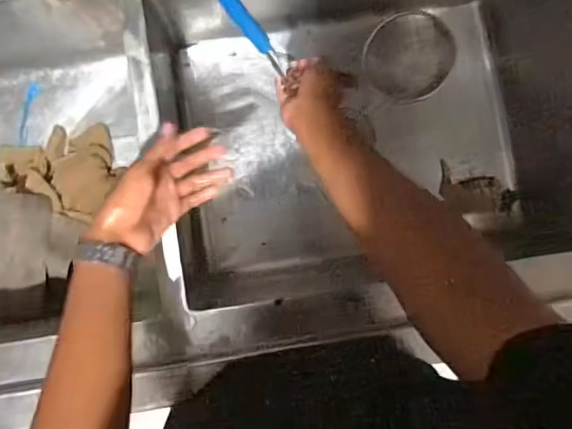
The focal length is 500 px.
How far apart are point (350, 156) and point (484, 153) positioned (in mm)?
506

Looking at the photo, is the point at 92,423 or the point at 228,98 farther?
the point at 228,98

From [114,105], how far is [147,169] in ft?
1.652

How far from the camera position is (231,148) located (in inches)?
36.16

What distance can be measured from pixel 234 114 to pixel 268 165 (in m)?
0.119

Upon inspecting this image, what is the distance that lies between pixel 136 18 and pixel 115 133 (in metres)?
0.387

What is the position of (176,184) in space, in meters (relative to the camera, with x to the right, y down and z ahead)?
(-0.130, -0.036, 0.575)

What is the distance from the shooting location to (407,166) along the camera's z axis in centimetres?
95.3

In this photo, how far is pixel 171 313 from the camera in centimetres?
64.4

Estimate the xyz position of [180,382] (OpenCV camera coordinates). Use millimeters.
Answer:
(-136, 210, 645)

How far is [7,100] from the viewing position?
2.872 ft

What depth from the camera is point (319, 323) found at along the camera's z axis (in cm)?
64.6

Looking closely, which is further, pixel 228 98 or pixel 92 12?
pixel 228 98

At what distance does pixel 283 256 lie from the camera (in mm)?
929

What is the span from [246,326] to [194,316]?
2.66 inches

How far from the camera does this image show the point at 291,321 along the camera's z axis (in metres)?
0.654

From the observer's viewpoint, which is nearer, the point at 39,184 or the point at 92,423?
the point at 92,423

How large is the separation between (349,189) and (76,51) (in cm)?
66.4

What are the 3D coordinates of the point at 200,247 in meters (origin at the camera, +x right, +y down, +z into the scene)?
(-0.154, 0.056, 0.888)

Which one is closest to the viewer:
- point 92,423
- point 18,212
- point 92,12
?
point 92,423

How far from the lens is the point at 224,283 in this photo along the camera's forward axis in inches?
35.57

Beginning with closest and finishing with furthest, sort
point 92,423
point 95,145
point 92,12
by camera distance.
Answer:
1. point 92,423
2. point 92,12
3. point 95,145

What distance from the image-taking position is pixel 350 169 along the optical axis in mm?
518
